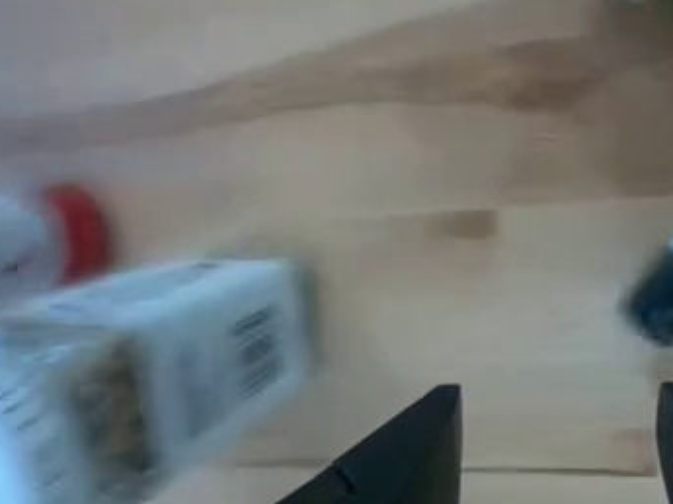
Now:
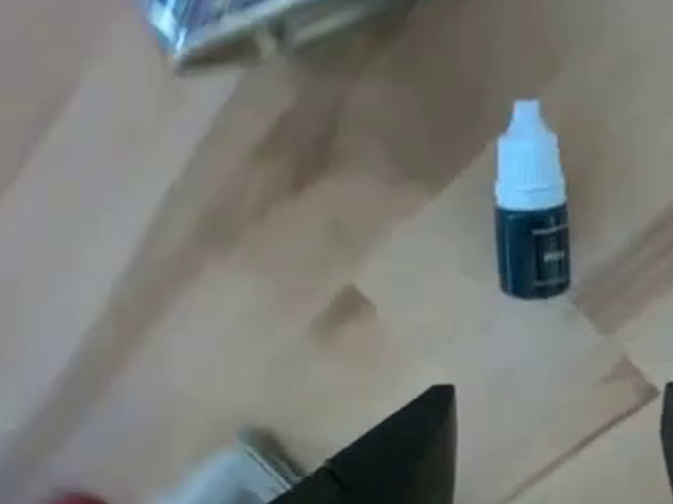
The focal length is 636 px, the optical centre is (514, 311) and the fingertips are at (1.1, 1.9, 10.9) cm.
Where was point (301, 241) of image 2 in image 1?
[479, 149]
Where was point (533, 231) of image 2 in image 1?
out of view
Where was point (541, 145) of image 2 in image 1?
out of view
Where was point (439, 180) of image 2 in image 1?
[636, 189]
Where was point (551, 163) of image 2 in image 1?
out of view
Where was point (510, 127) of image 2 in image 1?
out of view
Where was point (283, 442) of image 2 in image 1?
[322, 284]
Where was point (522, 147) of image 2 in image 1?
out of view
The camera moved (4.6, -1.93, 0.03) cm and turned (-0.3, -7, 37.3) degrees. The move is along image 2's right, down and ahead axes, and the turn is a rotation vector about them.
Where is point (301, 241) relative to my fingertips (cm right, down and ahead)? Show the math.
Same point in image 1: (479, 149)
Lens distortion: small
With the camera's turn undone = (479, 149) rotated by (0.3, 7, -37.3) degrees = (460, 177)
Parallax in x = 460 - 301 = 159 px
Pixels from centre = 460 - 514 = -54 px
Depth = (focal length × move right - pixels from centre × move ahead) / parallax = (636 × 4.6 - (-54) × 0.03) / 159 = (2925.6 - (-1.62)) / 159 = 2927.22 / 159 = 18.4 cm
Right of the camera = (x - centre x) × depth / focal length = (301 - 514) × 18.4 / 636 = -6.2 cm
Down from the camera = (y - centre y) × depth / focal length = (241 - 311) × 18.4 / 636 = -2.0 cm
Offset = (right, down, depth) - fingertips = (-6.2, -2.0, 18.4) - (1.1, 1.9, 10.9) = (-7.3, -3.9, 7.5) cm
Would closing now pinch that exact spot? no
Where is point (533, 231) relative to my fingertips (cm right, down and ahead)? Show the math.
Same point in image 1: out of view, so can't triangulate
Estimated depth ≈ 15.6 cm
Right of the camera = (x - centre x) × depth / focal length = (533 - 514) × 15.6 / 636 = 0.5 cm
Down from the camera = (y - centre y) × depth / focal length = (231 - 311) × 15.6 / 636 = -2.0 cm
Offset = (right, down, depth) - fingertips = (0.5, -2.0, 15.6) - (1.1, 1.9, 10.9) = (-0.6, -3.9, 4.7) cm
Would closing now pinch that exact spot? no
